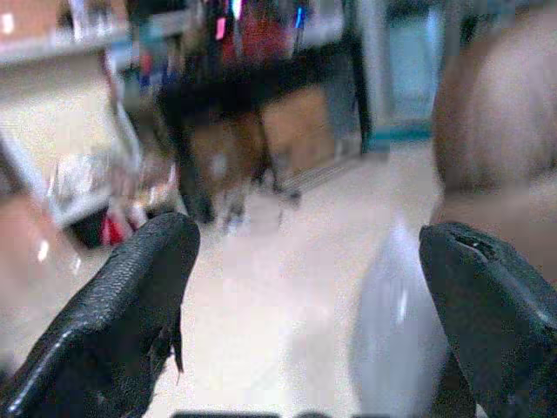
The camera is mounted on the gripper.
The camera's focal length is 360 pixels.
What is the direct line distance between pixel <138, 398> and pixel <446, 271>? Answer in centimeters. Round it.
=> 7
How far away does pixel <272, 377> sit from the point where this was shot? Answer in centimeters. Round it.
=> 92
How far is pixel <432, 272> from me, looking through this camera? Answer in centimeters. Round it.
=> 9
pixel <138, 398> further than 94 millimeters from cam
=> no
